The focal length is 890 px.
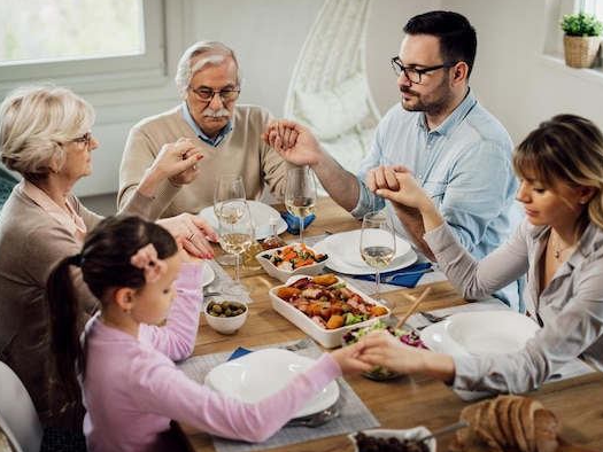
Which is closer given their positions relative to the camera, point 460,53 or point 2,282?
point 2,282

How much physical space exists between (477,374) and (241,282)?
2.76 ft

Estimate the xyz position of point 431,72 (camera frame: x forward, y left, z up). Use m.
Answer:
(2.89, -0.42, 0.50)

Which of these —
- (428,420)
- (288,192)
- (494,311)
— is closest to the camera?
(428,420)

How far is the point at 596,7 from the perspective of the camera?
3982mm

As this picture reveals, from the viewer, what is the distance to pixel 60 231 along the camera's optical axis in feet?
7.58

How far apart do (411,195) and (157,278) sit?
0.89m

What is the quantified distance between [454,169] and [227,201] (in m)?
0.78

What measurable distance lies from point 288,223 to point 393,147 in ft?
1.75

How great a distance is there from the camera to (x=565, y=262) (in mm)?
2067

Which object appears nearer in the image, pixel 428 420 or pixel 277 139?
pixel 428 420

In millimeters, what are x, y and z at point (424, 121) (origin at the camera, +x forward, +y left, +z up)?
(2993, -415, 355)

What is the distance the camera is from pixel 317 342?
212 cm

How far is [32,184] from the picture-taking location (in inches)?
95.4

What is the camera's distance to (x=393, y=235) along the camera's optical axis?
90.2 inches

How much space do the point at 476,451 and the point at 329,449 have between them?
0.91 feet

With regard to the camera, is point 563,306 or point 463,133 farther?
point 463,133

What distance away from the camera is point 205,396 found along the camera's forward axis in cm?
169

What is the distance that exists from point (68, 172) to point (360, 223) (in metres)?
0.97

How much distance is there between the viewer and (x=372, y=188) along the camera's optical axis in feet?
8.08

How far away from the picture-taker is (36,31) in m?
4.41

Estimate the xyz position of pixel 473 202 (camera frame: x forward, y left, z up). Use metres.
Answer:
(2.75, -0.53, 0.07)

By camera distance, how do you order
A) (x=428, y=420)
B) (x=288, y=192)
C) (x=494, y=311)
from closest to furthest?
1. (x=428, y=420)
2. (x=494, y=311)
3. (x=288, y=192)
